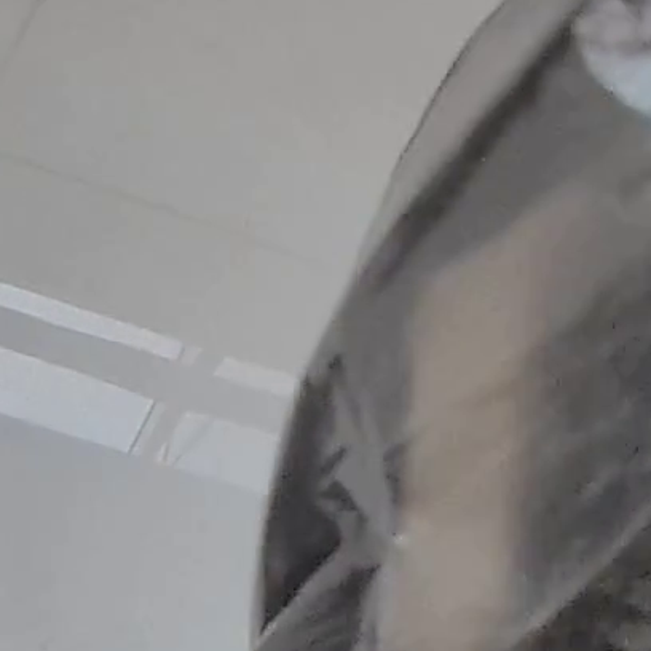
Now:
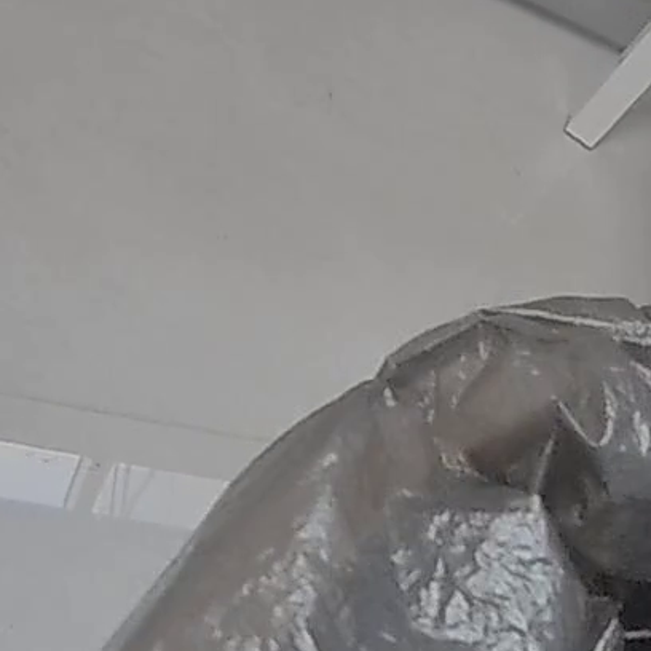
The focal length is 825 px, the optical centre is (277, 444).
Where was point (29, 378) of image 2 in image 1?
[329, 255]
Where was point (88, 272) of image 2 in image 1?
[373, 177]
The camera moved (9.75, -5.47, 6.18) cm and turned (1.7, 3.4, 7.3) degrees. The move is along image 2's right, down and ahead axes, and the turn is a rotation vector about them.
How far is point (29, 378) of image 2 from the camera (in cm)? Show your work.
In image 1: (329, 255)
Lens distortion: small
Corrected for the turn = (329, 255) rotated by (-1.7, -3.4, -7.3) degrees = (257, 279)
Shift in x = 257 - 29 = 228 px
Pixels from centre = 257 - 277 = -20 px
Depth = (focal length * move right - pixels from centre * move ahead) / shift = (825 * 9.75 - (-20) * 6.18) / 228 = (8043.75 - (-123.6)) / 228 = 8167.35 / 228 = 35.8 cm
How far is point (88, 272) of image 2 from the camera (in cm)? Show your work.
In image 1: (373, 177)
Lens distortion: too large to triangulate
Depth by eye ~ 38.0 cm
